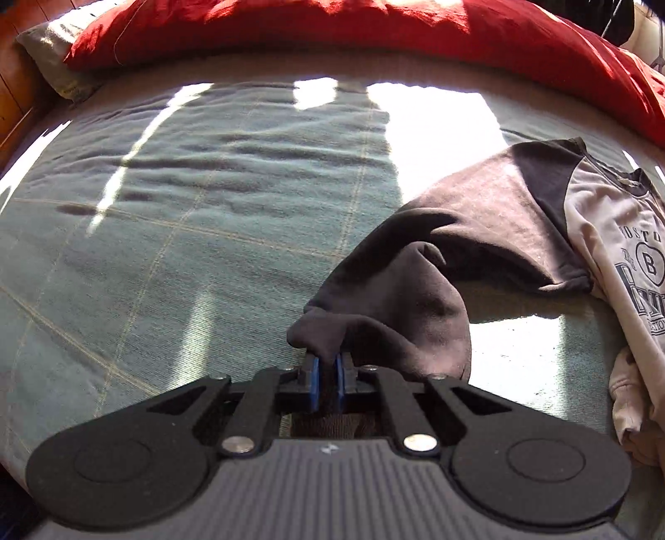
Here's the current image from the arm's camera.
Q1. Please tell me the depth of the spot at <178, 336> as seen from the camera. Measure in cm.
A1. 22.4 cm

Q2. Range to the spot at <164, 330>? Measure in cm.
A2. 22.7 cm

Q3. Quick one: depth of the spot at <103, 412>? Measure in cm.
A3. 19.2 cm

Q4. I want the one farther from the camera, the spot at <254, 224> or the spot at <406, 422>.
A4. The spot at <254, 224>

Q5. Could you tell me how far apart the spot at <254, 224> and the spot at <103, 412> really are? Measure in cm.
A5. 21.9 cm

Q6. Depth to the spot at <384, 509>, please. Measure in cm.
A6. 4.3 cm

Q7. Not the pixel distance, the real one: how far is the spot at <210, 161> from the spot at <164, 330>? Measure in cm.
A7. 20.1 cm

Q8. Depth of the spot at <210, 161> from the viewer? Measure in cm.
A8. 32.1 cm

